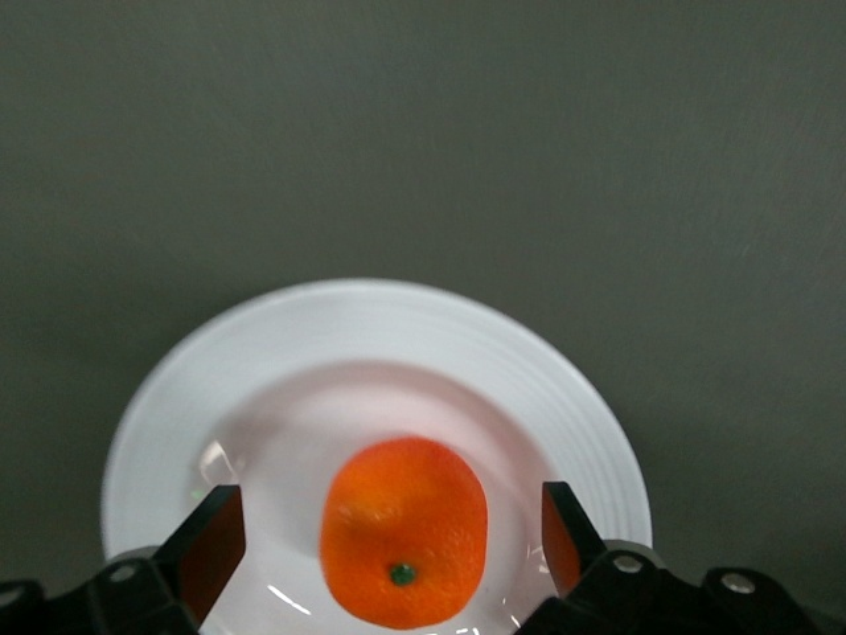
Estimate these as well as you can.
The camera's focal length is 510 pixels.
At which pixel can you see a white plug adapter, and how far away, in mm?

White plug adapter not found.

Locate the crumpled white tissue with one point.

Not in frame.

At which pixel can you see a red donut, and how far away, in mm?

Not in this picture.

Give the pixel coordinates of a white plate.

(369, 318)

